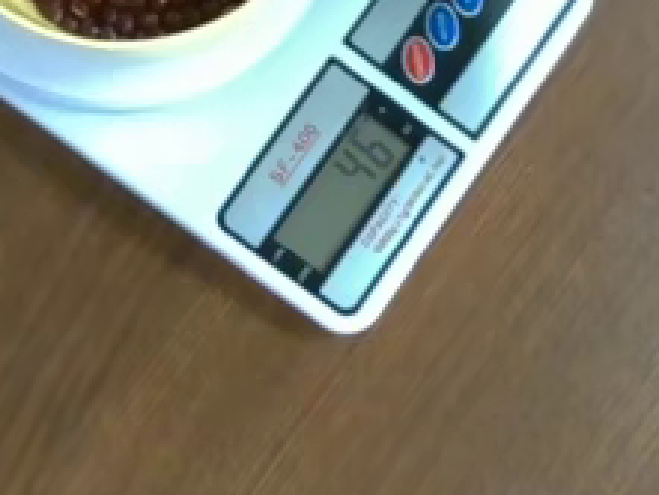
| the spot at pixel (82, 201) z-depth (inches) | 13.2 |
| the spot at pixel (490, 76) camera range (inches) | 13.0 |
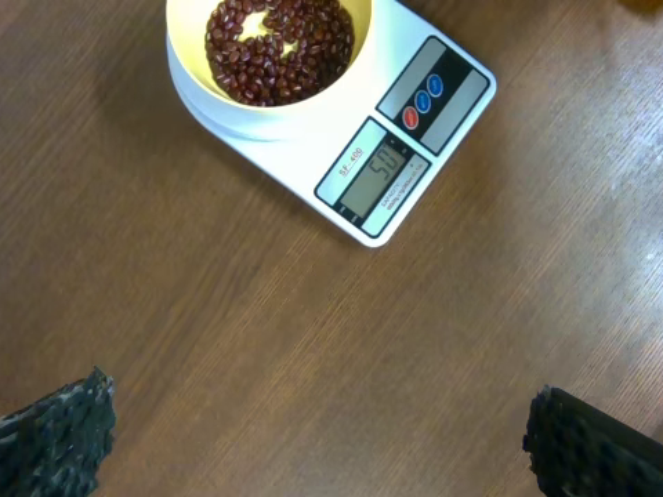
| the spot at pixel (544, 133) z-depth (inches) | 13.0 |
| the spot at pixel (497, 374) camera range (inches) | 12.6 |
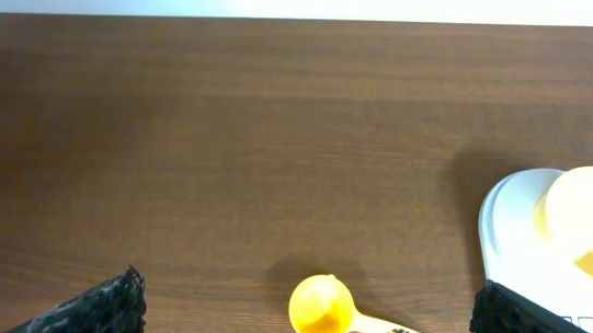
| the spot at pixel (30, 14) z-depth (inches) | 23.0 |
| the spot at pixel (150, 111) camera range (inches) | 19.5 |
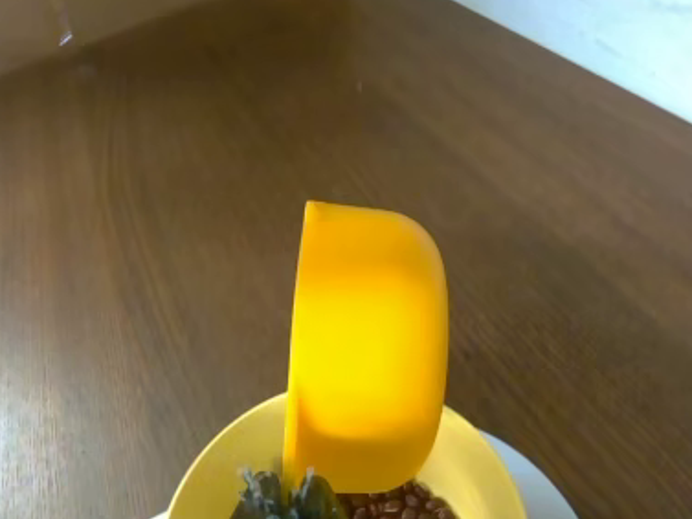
| the spot at pixel (522, 353) z-depth (inches) | 13.0 |
| the spot at pixel (28, 248) camera range (inches) | 18.7 |
